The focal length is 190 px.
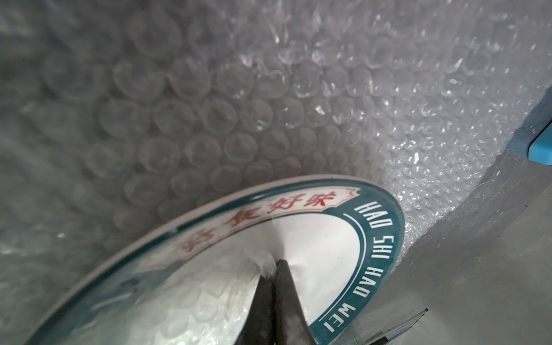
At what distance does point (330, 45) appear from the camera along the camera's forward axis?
59 mm

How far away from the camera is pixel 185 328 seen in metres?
0.089

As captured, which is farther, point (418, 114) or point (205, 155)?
point (418, 114)

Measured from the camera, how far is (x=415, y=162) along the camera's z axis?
10.8 centimetres

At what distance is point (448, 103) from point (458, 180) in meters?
0.076

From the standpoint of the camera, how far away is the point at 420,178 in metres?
0.119

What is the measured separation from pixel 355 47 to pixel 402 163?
69 millimetres

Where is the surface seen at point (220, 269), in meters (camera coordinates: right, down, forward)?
(-0.023, 0.041, 0.083)

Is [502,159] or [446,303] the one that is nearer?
[502,159]

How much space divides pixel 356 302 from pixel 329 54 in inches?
6.03

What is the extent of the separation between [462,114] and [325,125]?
0.302 feet

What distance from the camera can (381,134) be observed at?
8.6cm

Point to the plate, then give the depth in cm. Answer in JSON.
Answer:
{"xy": [316, 248], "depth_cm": 10.0}

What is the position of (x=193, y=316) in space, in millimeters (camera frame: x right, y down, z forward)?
(-37, 64, 89)

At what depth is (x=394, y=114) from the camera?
3.31 inches

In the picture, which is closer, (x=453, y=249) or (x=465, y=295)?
(x=453, y=249)

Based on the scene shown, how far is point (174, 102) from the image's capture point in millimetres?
49

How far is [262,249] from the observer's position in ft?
0.285
